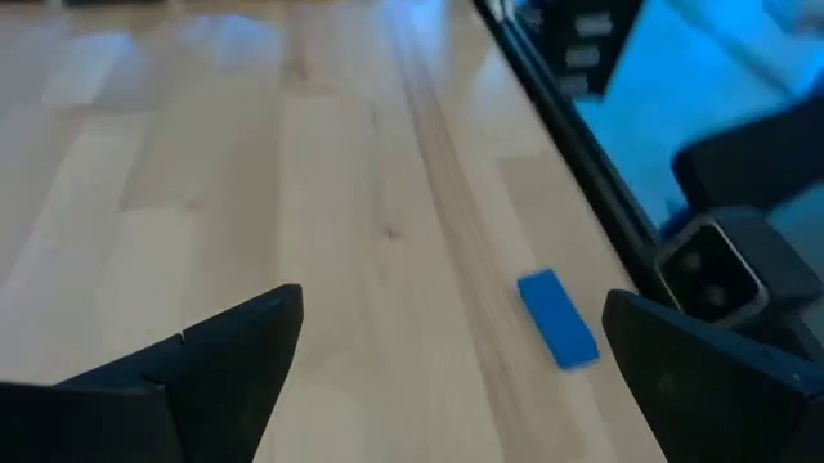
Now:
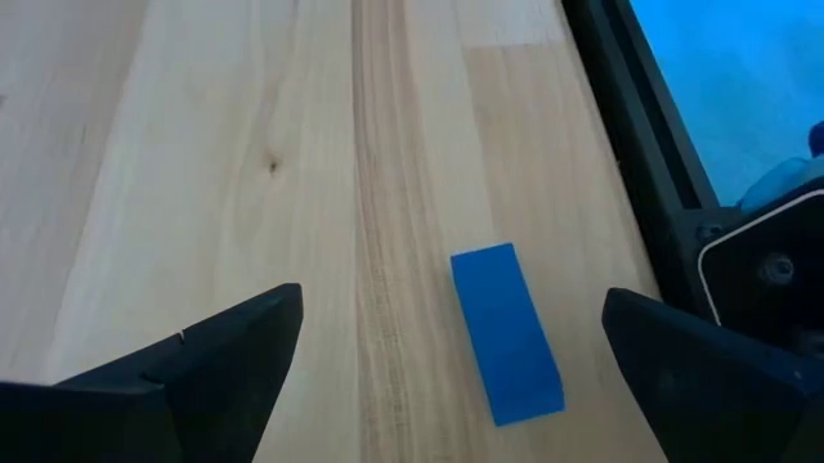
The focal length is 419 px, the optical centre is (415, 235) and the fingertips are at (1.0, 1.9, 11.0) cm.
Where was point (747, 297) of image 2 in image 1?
[683, 281]
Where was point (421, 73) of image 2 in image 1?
[472, 176]
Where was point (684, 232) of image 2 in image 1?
[646, 257]
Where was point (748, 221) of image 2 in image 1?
[676, 242]
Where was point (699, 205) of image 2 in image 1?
[651, 241]
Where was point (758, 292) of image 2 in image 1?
[688, 279]
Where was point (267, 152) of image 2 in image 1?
[384, 226]
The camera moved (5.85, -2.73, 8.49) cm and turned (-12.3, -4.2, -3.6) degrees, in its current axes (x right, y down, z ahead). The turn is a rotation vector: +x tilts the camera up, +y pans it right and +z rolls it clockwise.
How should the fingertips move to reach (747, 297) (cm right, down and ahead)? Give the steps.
Match in image 1: (683, 281)
Lens distortion: small
With the camera's turn undone = (683, 281) rotated by (12.3, 4.2, 3.6) degrees = (726, 209)
Disparity in y = 209 - 297 = -88 px
Pixels from centre = 209 - 235 = -26 px
Depth = (focal length * move down - pixels from centre * move ahead) / disparity = (419 * (-2.73) - (-26) * 8.49) / (-88) = (-1143.87 - (-220.74)) / (-88) = -923.13 / (-88) = 10.5 cm
Right of the camera ≈ 8.5 cm
Down from the camera ≈ 1.6 cm
Offset = (right, down, depth) - fingertips = (8.5, 1.6, 10.5) - (1.0, 1.9, 11.0) = (7.5, -0.3, -0.5) cm
Between the fingers? no
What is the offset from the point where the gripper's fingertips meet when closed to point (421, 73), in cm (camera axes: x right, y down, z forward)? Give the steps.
Match in image 1: (472, 176)
Lens distortion: small
With the camera's turn undone = (472, 176) rotated by (12.3, 4.2, 3.6) degrees = (515, 83)
Disparity in x = 515 - 421 = 94 px
Pixels from centre = 515 - 415 = 100 px
Depth = (focal length * move right - pixels from centre * move ahead) / disparity = (419 * 5.85 - 100 * 8.49) / 94 = (2451.15 - 849) / 94 = 1602.15 / 94 = 17.0 cm
Right of the camera = (x - centre x) * depth / focal length = (421 - 415) * 17.0 / 419 = 0.2 cm
Down from the camera = (y - centre y) * depth / focal length = (73 - 235) * 17.0 / 419 = -6.6 cm
Offset = (right, down, depth) - fingertips = (0.2, -6.6, 17.0) - (1.0, 1.9, 11.0) = (-0.8, -8.5, 6.0) cm
Between the fingers? no
